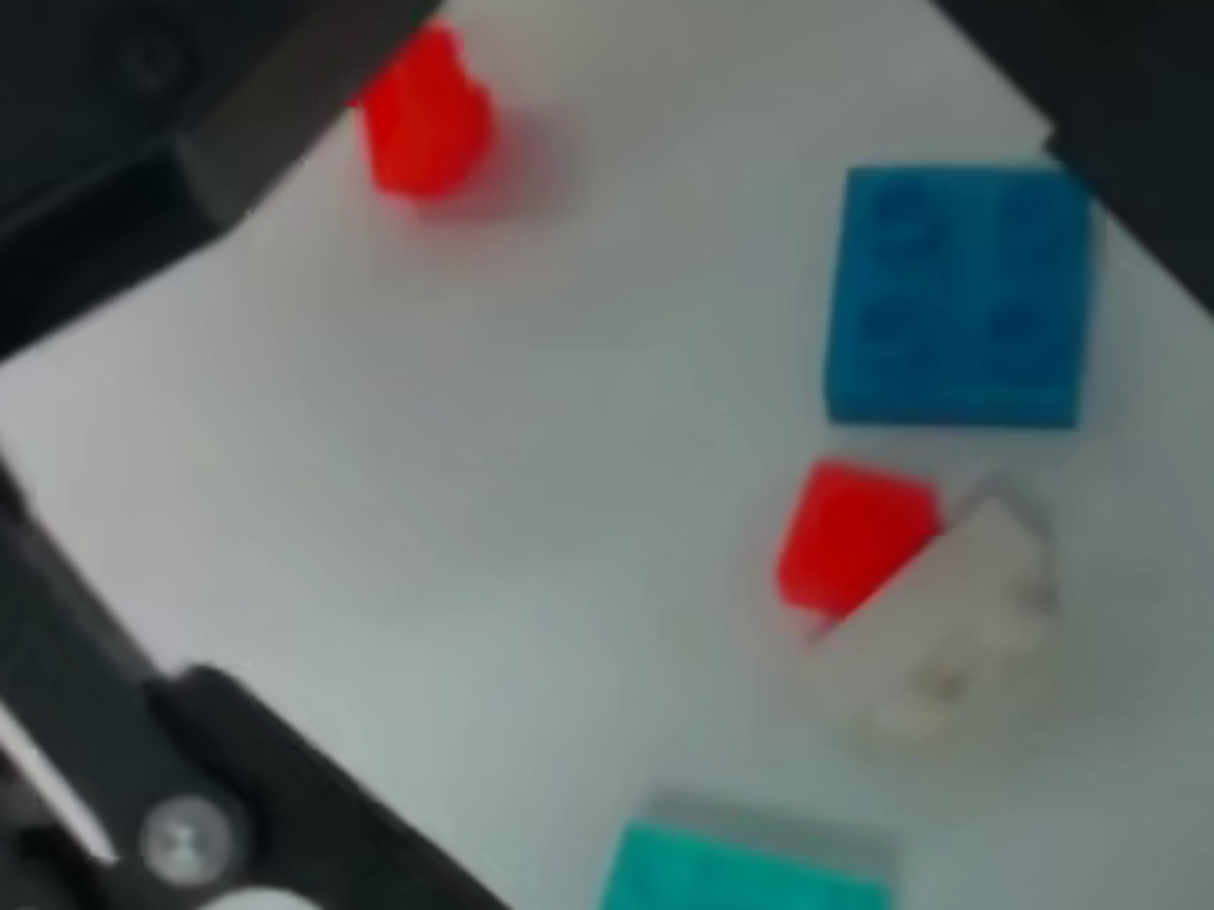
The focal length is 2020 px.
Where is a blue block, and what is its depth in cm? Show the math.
Location: (961, 306)
Endpoints: (835, 293), (1089, 299)
Size in the image = √((1089 − 835)² + (299 − 293)²) = 254 px
Actual size ≈ 3.1 cm
Depth = focal length × actual size ÷ size in the image = 2020 × 3.1 ÷ 254 = 24.7 cm
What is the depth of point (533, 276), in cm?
26.8
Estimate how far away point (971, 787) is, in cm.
23.7
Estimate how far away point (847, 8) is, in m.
0.28
